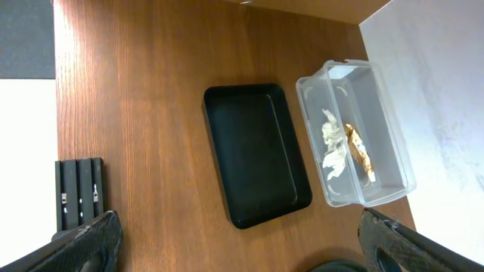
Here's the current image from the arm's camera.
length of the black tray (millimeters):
283
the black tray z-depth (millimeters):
525
